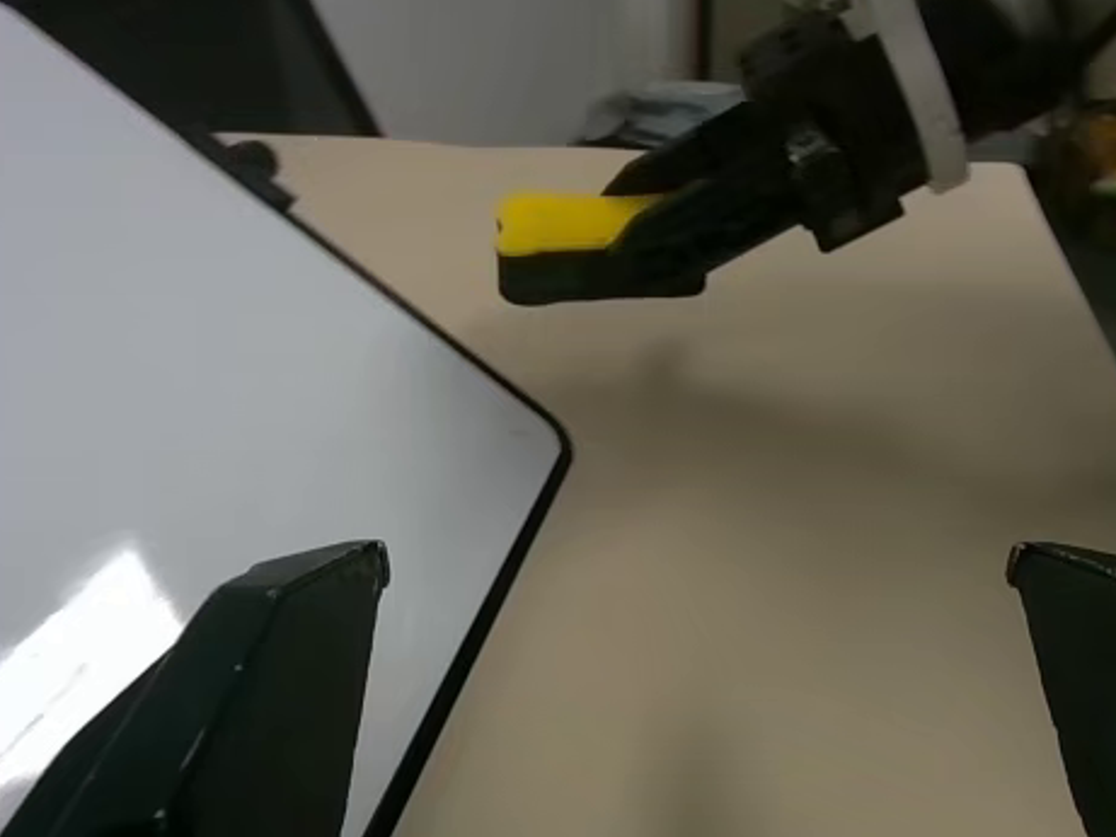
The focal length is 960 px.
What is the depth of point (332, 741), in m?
0.084
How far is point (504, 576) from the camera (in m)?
0.233
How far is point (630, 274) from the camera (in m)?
0.282
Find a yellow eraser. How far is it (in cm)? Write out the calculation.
Location: (541, 223)
Edge pixels: (499, 224), (628, 224)
Apparent size = 628 - 499 = 129 px
Actual size ~ 3.8 cm
Distance = focal length * actual size / apparent size = 960 * 3.8 / 129 = 28.3 cm
